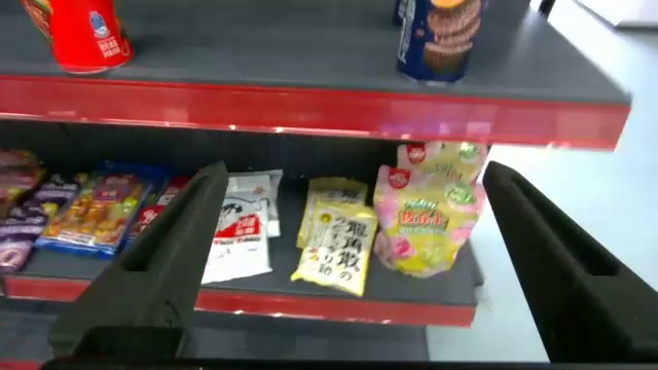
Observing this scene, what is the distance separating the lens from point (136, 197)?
72.8 cm

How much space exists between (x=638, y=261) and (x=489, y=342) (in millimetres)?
764

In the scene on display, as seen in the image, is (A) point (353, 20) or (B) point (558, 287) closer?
(B) point (558, 287)

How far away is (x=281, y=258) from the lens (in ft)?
2.169

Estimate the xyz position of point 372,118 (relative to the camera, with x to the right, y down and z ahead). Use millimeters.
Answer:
(40, -61, 302)

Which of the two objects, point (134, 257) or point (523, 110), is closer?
point (134, 257)

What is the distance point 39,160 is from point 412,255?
90.8cm

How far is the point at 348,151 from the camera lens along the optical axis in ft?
2.493

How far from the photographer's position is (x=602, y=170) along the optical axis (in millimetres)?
1640

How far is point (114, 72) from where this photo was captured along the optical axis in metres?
0.310

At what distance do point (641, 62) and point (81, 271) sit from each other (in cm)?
324.1

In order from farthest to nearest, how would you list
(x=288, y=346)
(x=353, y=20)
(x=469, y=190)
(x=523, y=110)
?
(x=288, y=346) → (x=469, y=190) → (x=353, y=20) → (x=523, y=110)

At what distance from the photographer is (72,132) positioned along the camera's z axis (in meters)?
0.760

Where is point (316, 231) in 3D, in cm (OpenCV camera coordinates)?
(-2.4, 9.0, 67.4)

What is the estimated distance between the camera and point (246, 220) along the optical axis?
670 mm

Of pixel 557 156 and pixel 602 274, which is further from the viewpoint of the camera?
pixel 557 156

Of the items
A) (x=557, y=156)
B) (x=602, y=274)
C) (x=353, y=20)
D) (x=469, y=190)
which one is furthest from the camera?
(x=557, y=156)

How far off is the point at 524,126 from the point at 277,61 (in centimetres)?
24.1

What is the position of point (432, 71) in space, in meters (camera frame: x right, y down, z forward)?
(0.090, -0.100, 0.291)

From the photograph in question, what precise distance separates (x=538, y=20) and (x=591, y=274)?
0.470 meters

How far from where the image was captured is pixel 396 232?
1.945 ft

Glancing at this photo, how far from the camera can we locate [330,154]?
2.520 ft

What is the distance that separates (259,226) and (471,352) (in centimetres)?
81.2
